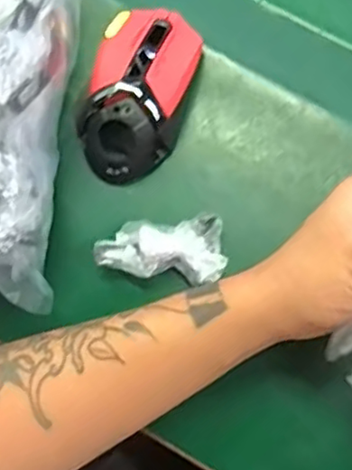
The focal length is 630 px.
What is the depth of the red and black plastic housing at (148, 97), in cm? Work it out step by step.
Edge pixels: (165, 9), (113, 185)
Real size ≈ 12.7 cm
Apparent size = sqrt((165 - 113)^2 + (185 - 9)^2) = 184 px
Depth = focal length * real size / apparent size = 630 * 12.7 / 184 = 43.5 cm
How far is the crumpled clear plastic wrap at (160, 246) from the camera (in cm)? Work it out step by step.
Edge pixels: (94, 259), (221, 247)
Real size ≈ 8.6 cm
Apparent size = sqrt((221 - 94)^2 + (259 - 247)^2) = 128 px
Depth = focal length * real size / apparent size = 630 * 8.6 / 128 = 42.3 cm
